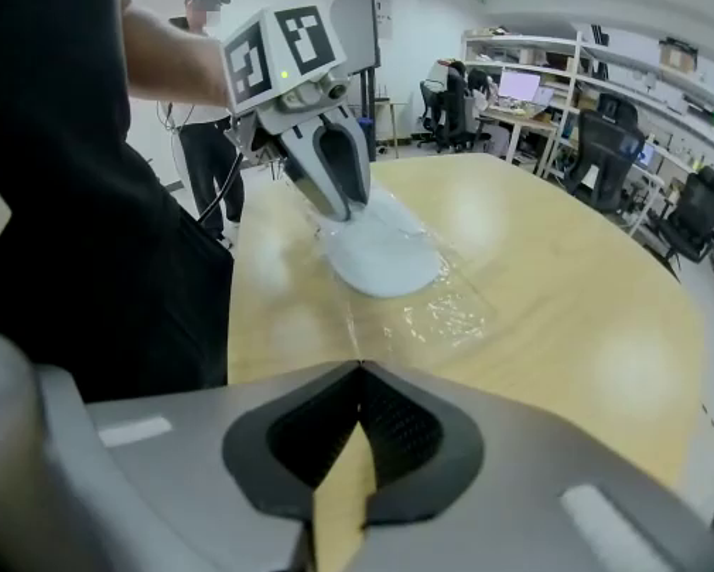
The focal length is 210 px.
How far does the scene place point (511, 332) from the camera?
0.149 metres

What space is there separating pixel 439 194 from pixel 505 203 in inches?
4.40

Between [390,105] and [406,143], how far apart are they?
885 millimetres

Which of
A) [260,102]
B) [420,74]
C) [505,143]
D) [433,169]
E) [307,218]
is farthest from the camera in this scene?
[420,74]

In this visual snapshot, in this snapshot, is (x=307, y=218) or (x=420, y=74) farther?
(x=420, y=74)

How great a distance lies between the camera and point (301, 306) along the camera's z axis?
0.569ft

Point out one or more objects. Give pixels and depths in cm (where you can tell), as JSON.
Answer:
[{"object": "footwear", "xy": [386, 258]}, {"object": "crinkled bag", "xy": [450, 309], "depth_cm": 16.5}, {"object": "table", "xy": [591, 309]}]

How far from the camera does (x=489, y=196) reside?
0.969 ft

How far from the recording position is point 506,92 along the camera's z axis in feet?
5.493

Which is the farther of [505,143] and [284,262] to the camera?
[505,143]

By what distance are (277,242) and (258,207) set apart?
0.106m

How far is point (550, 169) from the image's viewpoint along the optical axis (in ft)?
6.306

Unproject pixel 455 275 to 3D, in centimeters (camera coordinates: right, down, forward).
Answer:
(9.3, -0.8, 18.9)

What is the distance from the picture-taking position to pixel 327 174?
0.176 meters

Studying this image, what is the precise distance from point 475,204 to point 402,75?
333.7 cm

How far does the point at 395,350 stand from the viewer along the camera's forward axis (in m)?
0.147

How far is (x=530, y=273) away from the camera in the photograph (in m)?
0.185

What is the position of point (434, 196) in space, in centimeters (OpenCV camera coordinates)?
(12.0, -13.6, 29.7)
